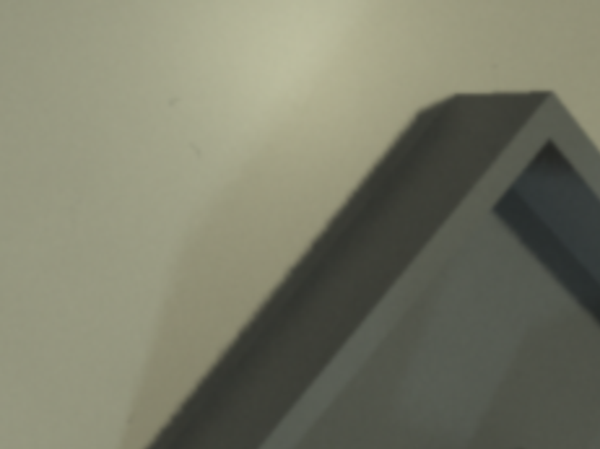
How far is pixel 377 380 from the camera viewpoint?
0.425ft

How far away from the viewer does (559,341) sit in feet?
0.46

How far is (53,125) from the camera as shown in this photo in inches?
4.26

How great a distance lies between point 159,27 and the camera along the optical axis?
11.0cm

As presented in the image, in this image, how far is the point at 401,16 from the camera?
4.77 inches

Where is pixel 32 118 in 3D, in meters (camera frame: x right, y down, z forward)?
(-0.043, -0.016, 0.107)

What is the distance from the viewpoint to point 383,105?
4.84 inches

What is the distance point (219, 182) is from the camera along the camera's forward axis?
11.7 cm

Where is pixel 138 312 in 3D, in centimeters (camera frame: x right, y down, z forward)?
(-3.0, 1.7, 11.7)

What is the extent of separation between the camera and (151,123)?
0.368ft
